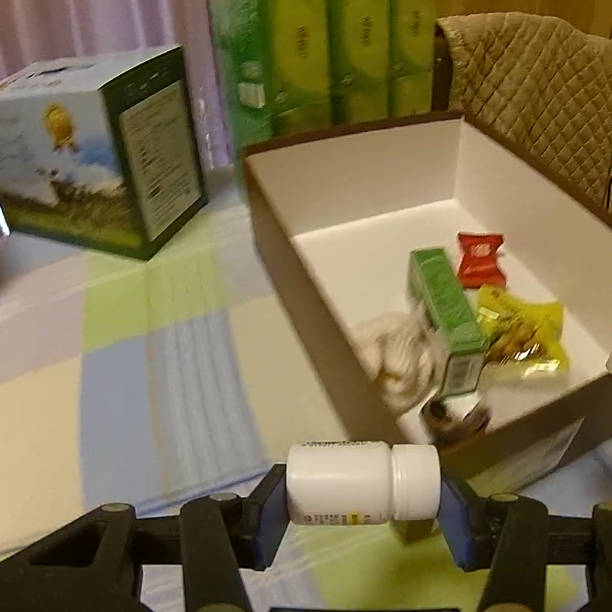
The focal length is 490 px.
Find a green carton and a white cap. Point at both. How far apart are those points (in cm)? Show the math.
Green carton: at (270, 22), depth ~ 36.4 cm
White cap: at (412, 463), depth ~ 13.1 cm
Difference across the image ~ 34.8 cm
Depth difference = 36.4 - 13.1 = 23.3 cm
Straight-line distance = sqrt(difference across the image**2 + depth difference**2) = sqrt(34.8**2 + 23.3**2) = 41.9 cm
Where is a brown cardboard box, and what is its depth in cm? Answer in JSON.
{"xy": [343, 201], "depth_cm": 50.3}
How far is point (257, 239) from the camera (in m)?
0.456
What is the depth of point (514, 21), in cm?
58.7
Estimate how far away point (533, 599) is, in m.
0.063
